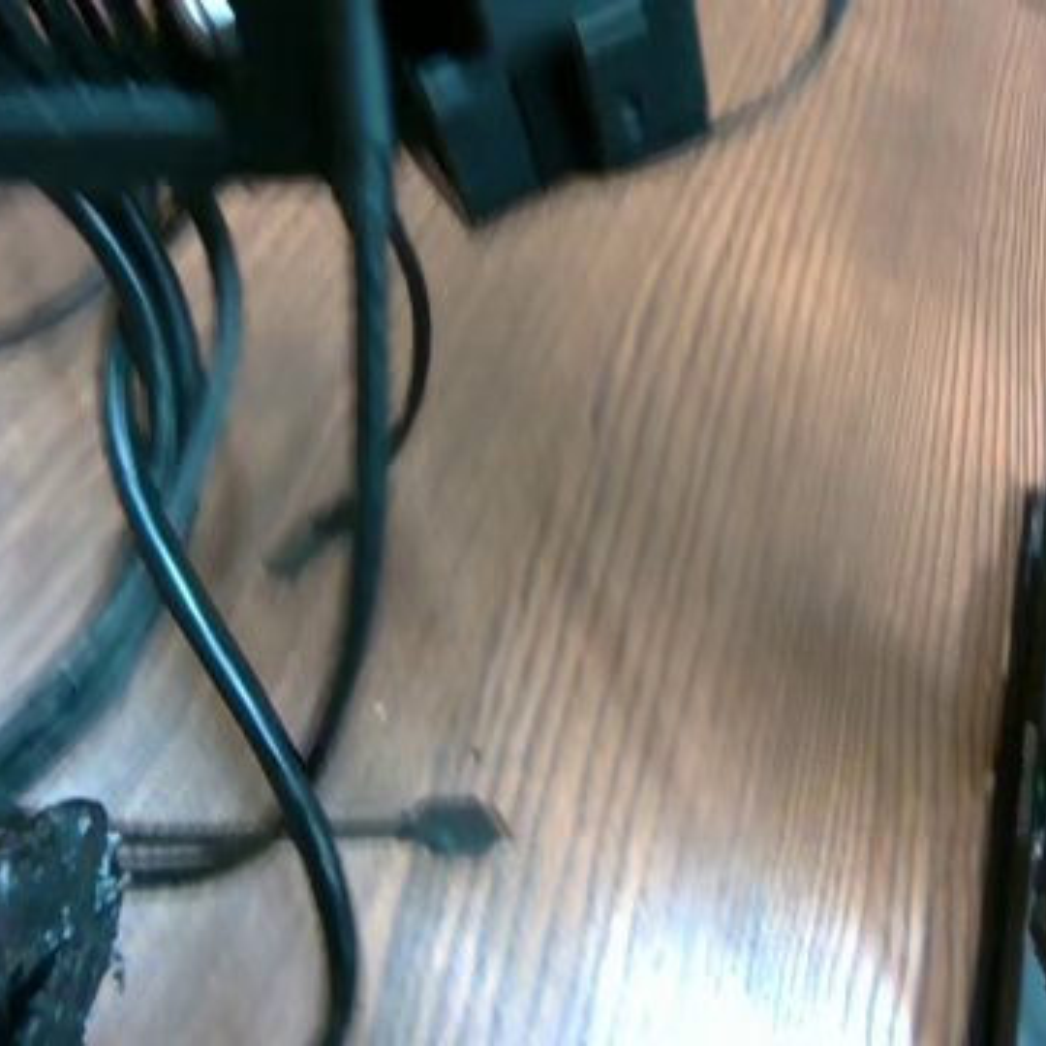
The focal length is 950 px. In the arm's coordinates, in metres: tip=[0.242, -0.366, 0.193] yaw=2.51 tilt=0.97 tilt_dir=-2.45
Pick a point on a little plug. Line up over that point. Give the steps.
Little plug: pixel (448, 829)
Going straight down, the gripper lands at: (349, 947)
Gap right in the image ≈ 0.026 m
Gap up in the image ≈ 0.034 m
Image right, in the arm's axes = (cos(yaw), sin(yaw)) = (cos(2.51), sin(2.51)) = (-0.807, 0.590)
Image up, in the arm's axes = (-sin(yaw), cos(yaw)) = (-0.590, -0.807)
Move = gap right * image right + gap up * image up = 0.026 * (-0.807, 0.590) + 0.034 * (-0.590, -0.807) = (-0.041, -0.012) m
Target = tip + move = (0.242, -0.366) + (-0.041, -0.012) = (0.201, -0.378) m
Length of the move = sqrt((-0.041)^2 + (-0.012)^2) = 0.043 m
Lined up before moving (within 0.02 m)? 0.043 >= 0.02, so no
